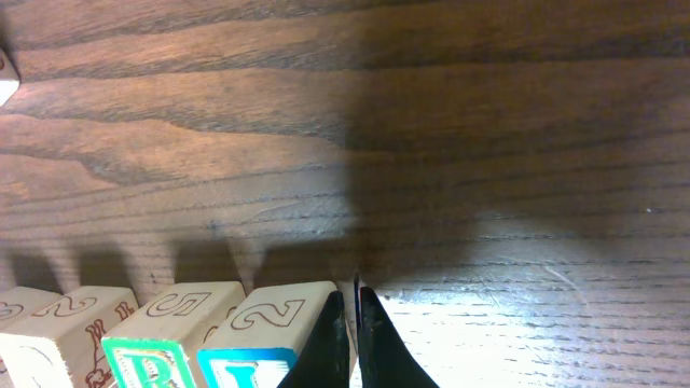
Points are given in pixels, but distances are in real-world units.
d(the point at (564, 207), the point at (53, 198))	173 mm
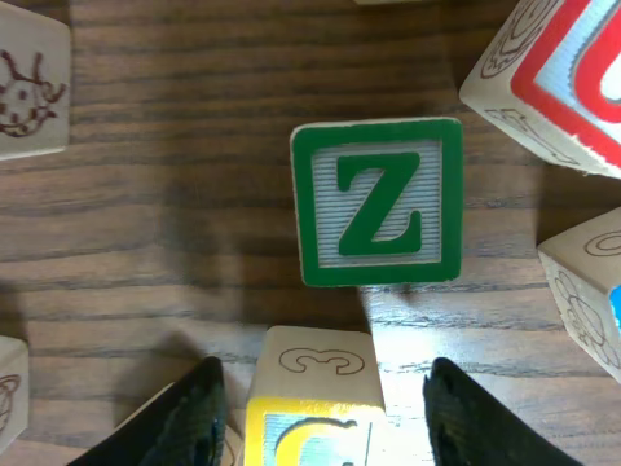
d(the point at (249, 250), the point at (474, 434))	67 mm
